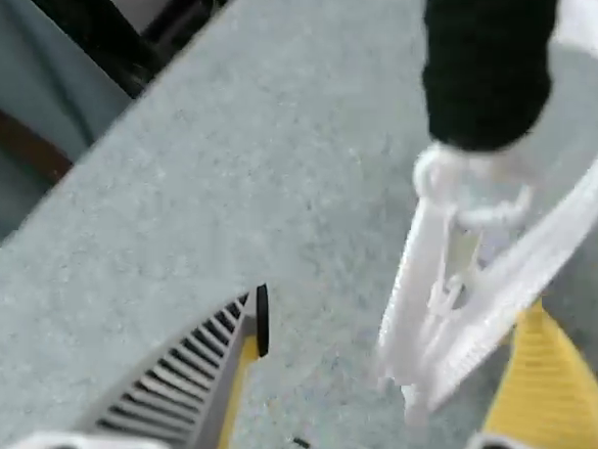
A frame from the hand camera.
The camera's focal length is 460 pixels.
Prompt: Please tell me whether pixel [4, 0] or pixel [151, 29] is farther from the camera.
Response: pixel [151, 29]

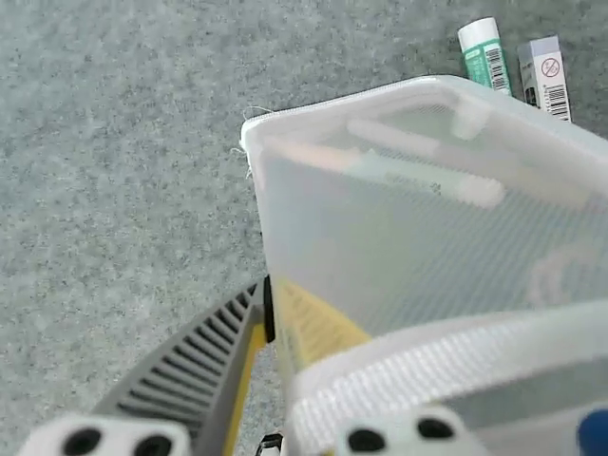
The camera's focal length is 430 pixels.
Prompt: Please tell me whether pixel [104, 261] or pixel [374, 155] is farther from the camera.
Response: pixel [104, 261]

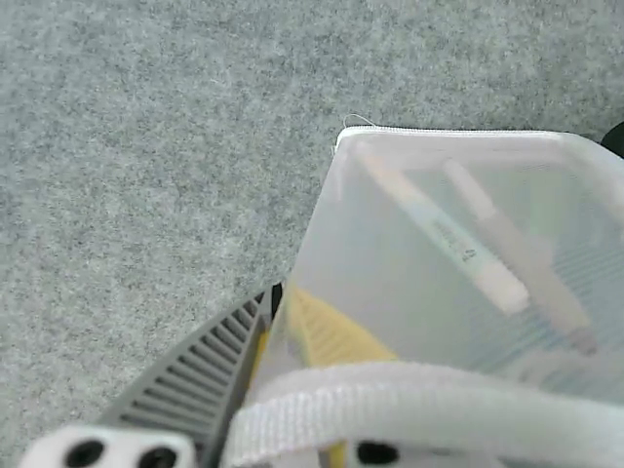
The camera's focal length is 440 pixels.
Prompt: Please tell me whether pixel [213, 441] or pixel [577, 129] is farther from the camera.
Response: pixel [577, 129]

